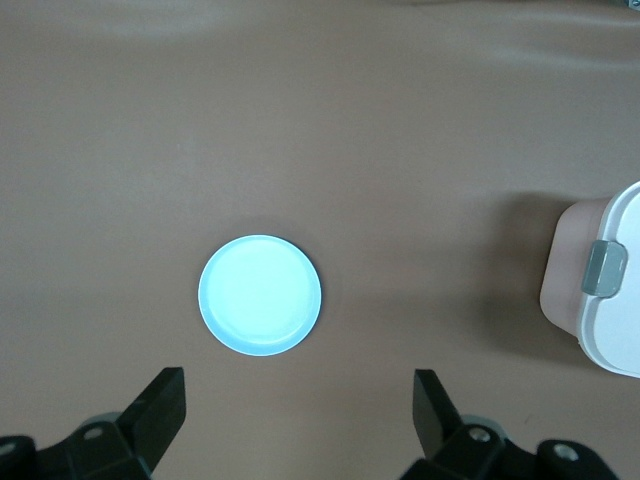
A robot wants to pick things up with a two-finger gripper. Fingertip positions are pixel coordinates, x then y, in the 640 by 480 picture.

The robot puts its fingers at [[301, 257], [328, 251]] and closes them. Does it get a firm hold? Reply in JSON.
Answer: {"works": false, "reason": "finger_hits_object"}

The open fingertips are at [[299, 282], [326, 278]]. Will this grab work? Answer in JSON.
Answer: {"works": true}

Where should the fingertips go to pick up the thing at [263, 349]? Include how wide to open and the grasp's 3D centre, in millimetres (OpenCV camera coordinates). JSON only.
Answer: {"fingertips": [[293, 319], [313, 334]], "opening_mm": 39, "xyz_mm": [-30, 129, 604]}

